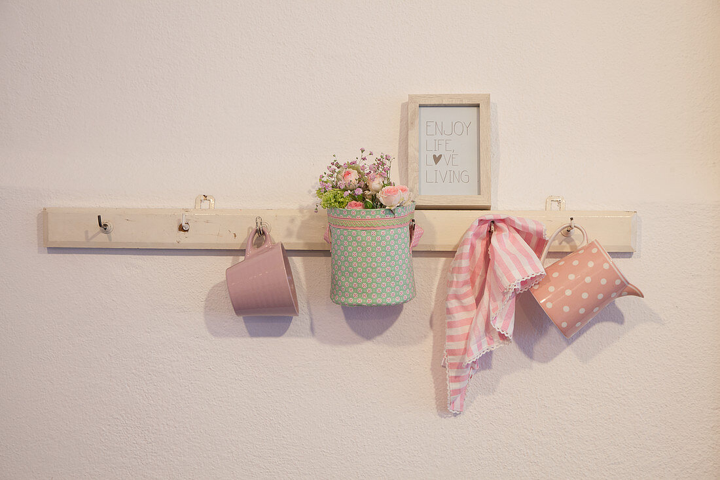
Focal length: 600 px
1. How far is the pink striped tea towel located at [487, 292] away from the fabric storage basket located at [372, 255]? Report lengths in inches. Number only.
7.2
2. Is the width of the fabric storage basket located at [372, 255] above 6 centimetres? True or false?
True.
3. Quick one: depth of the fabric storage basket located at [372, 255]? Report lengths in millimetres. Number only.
808
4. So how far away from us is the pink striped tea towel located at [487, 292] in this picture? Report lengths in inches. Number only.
33.8
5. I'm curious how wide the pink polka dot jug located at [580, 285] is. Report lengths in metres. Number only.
0.120
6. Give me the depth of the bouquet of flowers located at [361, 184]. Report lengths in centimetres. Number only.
82.1
